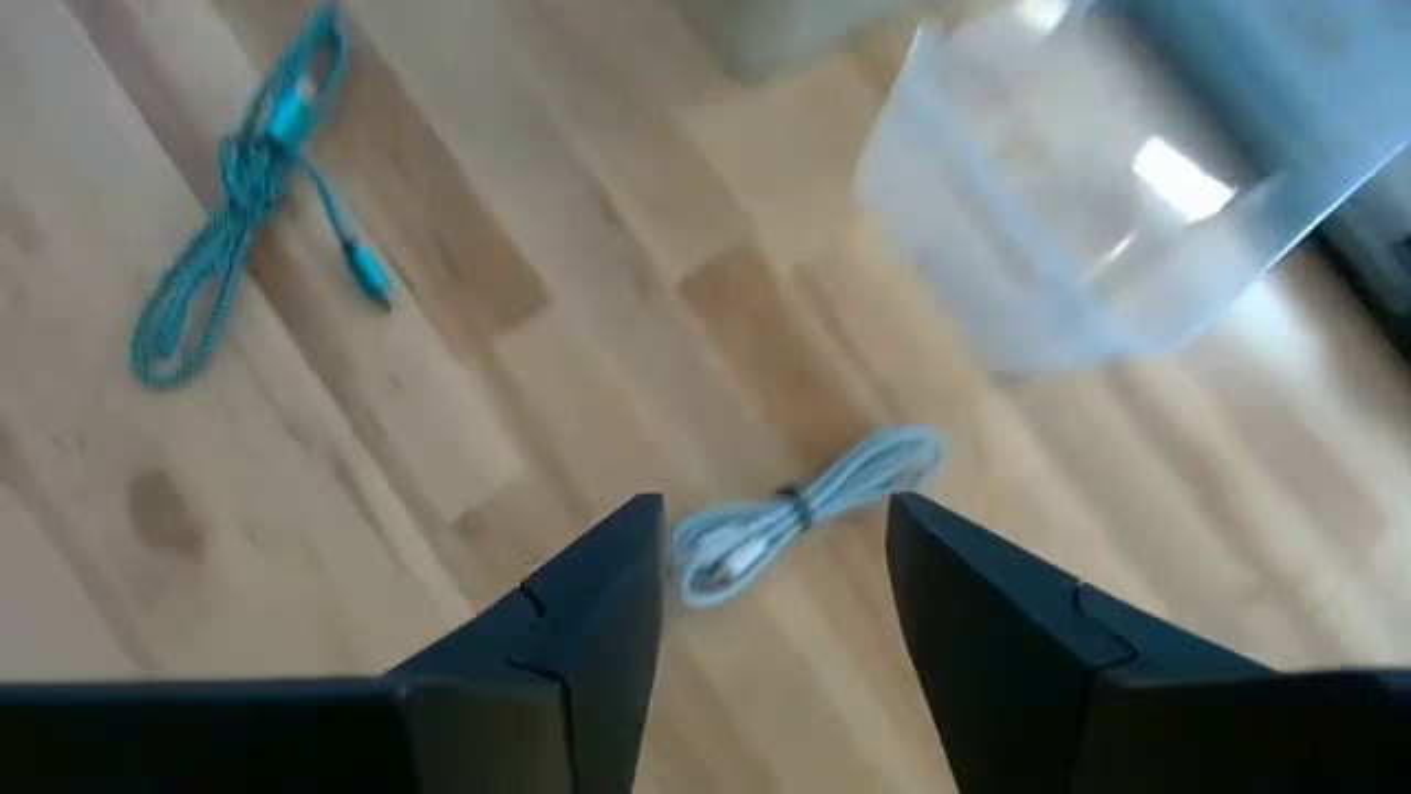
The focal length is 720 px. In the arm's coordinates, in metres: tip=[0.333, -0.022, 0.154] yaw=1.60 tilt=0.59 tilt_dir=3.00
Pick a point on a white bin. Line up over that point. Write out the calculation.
White bin: pixel (1061, 190)
Going straight down, the gripper lands at: (702, 540)
Offset right in the image: about 0.169 m
Offset up in the image: about 0.160 m
Image right, in the arm's axes = (cos(yaw), sin(yaw)) = (cos(1.60), sin(1.60)) = (-0.029, 1.000)
Image up, in the arm's axes = (-sin(yaw), cos(yaw)) = (-1.000, -0.029)
Move = offset right * image right + offset up * image up = 0.169 * (-0.029, 1.000) + 0.160 * (-1.000, -0.029) = (-0.165, 0.164) m
Target = tip + move = (0.333, -0.022) + (-0.165, 0.164) = (0.168, 0.142) m
Distance to move = sqrt((-0.165)^2 + 0.164^2) = 0.233 m
Lined up to begin with (within 0.02 m)? 0.233 >= 0.02, so no
